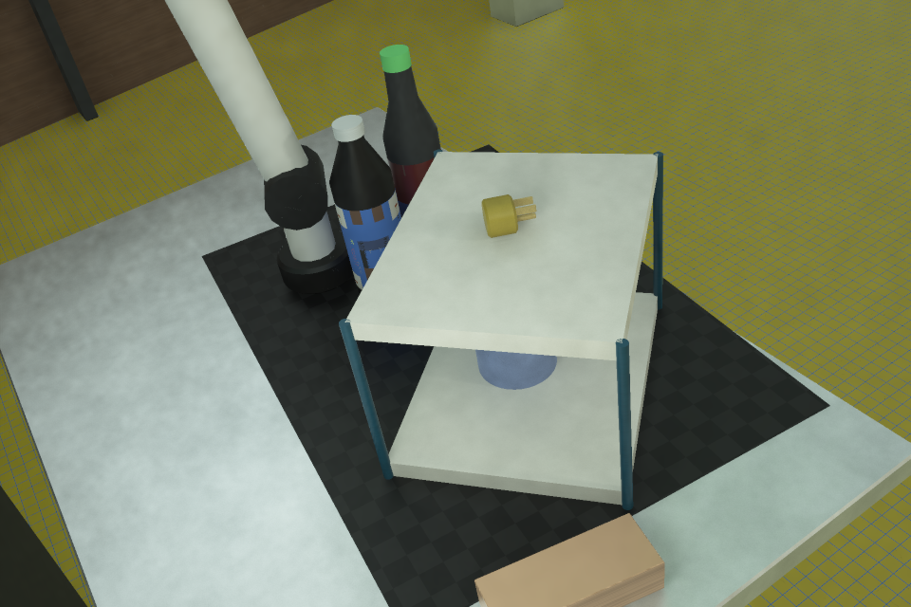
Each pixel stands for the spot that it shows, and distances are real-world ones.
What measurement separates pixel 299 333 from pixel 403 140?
231 mm

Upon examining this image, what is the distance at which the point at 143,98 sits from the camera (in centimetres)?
324.6

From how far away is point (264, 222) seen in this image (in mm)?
1118

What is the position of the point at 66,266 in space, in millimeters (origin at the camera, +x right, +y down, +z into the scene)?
(-487, -47, 1104)

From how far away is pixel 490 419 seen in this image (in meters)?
0.772

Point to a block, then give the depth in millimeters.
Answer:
[580, 571], 626 millimeters

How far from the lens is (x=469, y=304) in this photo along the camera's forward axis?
2.128 feet

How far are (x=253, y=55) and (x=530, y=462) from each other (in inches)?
18.29

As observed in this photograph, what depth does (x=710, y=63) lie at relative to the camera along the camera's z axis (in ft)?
9.228

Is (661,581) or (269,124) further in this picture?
(269,124)

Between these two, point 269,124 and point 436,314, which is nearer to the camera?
point 436,314

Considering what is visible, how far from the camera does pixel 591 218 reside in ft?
2.337

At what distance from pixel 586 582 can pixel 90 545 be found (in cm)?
42.3

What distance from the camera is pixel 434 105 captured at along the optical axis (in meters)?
2.857

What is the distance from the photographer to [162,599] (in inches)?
27.41

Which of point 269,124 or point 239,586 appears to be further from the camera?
point 269,124

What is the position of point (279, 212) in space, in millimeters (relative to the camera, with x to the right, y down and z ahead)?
(-183, -94, 915)

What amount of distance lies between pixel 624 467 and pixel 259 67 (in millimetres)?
509
